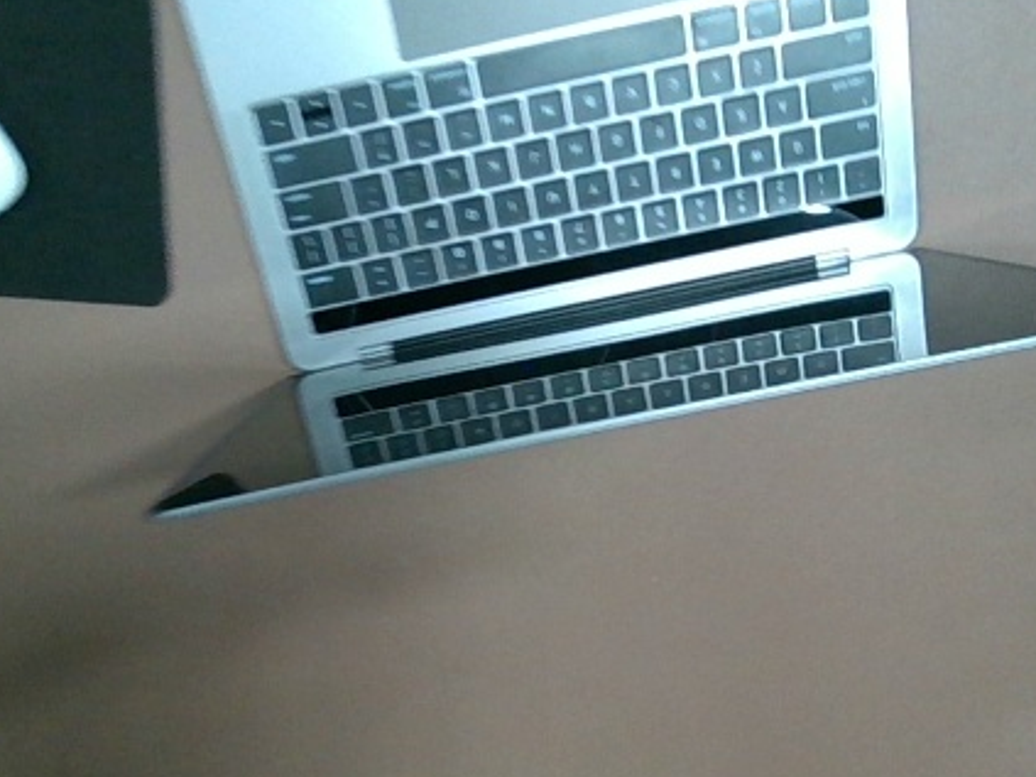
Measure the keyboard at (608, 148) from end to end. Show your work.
Real span ≈ 27.1 cm
Edges: (283, 215), (876, 94)
Span in pixels = √((876 − 283)² + (215 − 94)²) = 605 px
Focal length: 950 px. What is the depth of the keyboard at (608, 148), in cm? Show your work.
Depth = focal length × real span ÷ span in pixels = 950 × 27.1 ÷ 605 = 42.6 cm
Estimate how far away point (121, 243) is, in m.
0.436
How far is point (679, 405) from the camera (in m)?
0.302
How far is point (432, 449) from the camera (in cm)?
30.8
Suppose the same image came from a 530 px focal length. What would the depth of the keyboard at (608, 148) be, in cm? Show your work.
Depth = focal length × real span ÷ span in pixels = 530 × 27.1 ÷ 605 = 23.7 cm
